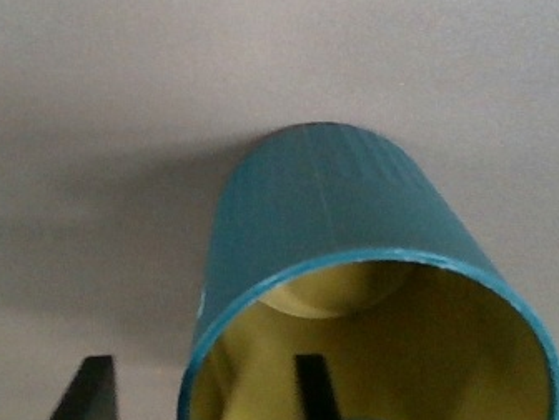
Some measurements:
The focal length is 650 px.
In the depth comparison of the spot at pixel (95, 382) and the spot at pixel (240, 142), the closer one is the spot at pixel (95, 382).
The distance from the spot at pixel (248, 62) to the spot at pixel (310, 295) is 8.1 centimetres.
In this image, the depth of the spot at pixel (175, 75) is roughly 19.3 centimetres.
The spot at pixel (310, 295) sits 22.1 centimetres from the camera.
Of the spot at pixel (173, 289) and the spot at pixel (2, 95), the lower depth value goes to the spot at pixel (2, 95).
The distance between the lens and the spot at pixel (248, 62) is 19.2 centimetres.
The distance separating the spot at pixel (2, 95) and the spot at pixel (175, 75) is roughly 5.4 centimetres.
